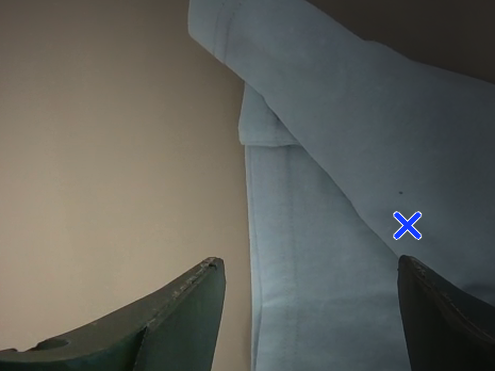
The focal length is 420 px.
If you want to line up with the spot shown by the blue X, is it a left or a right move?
right
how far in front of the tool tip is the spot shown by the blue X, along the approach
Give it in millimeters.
61 millimetres
